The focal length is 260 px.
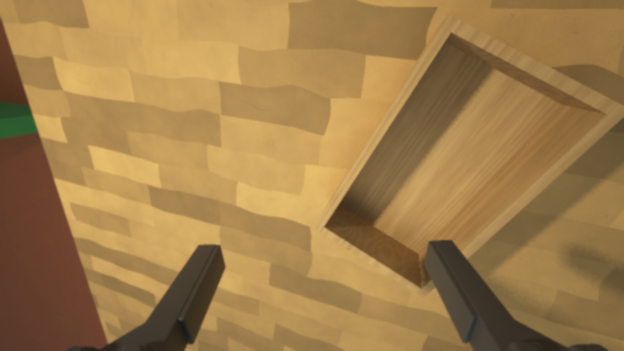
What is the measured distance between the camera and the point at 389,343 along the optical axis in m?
0.260

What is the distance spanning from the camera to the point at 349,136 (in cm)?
19.9

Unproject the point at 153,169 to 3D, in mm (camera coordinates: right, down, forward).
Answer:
(-165, -7, 276)

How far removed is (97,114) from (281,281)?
0.257 metres

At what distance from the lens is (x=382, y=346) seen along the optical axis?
0.866ft

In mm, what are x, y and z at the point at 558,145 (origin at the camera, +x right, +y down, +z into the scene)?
(126, -15, 135)

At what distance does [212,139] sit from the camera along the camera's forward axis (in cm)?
23.9

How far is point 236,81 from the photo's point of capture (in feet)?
0.695

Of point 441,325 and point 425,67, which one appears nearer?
point 425,67

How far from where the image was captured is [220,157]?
0.243 meters

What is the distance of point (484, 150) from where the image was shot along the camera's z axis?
17.2cm

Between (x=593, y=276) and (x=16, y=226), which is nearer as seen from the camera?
(x=593, y=276)

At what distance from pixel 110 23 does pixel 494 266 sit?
1.223ft

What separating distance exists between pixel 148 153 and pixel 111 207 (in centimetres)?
11.0

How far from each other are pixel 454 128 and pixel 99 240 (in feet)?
1.429

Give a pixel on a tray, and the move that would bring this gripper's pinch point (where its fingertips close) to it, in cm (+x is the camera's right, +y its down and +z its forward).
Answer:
(460, 152), offset (9.5, -4.6, 7.2)

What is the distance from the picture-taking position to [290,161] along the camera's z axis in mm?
222

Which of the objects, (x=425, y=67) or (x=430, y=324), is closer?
(x=425, y=67)
